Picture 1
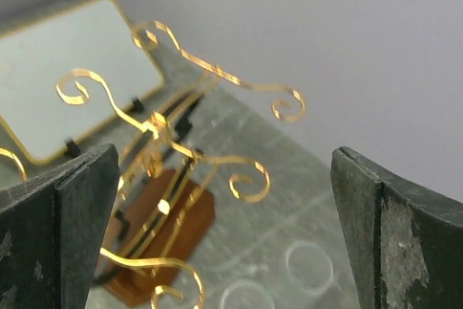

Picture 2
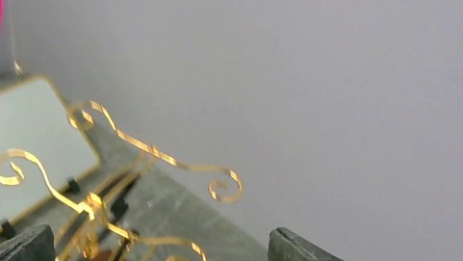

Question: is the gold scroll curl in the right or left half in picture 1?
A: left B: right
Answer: A

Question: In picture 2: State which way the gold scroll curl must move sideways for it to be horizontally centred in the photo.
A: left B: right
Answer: B

